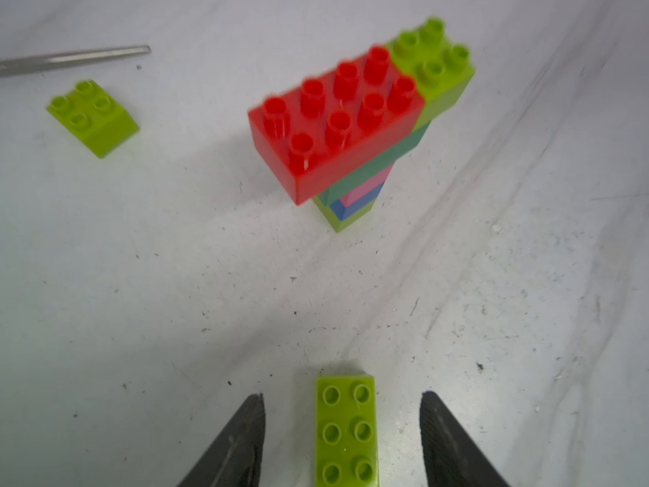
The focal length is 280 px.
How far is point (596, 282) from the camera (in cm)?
19.6
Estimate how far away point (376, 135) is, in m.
0.096
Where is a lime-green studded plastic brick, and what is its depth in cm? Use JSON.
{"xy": [86, 111], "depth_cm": 15.5}
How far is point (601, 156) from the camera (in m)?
0.227
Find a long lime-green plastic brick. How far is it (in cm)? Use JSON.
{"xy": [426, 55], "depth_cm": 10.4}
